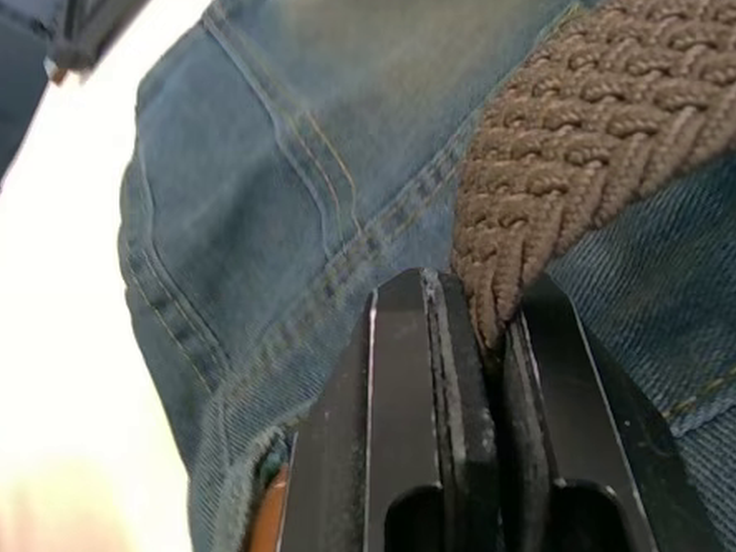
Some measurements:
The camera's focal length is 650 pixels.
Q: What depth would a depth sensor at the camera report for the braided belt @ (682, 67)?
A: about 63 mm
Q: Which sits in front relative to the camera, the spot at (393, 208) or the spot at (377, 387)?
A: the spot at (377, 387)
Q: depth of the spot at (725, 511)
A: about 81 mm
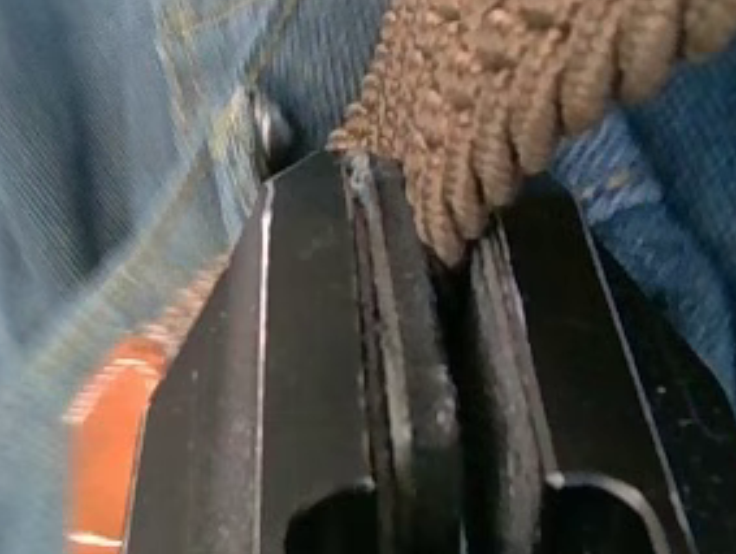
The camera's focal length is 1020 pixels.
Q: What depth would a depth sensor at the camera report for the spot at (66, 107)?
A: about 186 mm
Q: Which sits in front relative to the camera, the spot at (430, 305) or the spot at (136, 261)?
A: the spot at (430, 305)
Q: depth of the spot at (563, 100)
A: about 66 mm
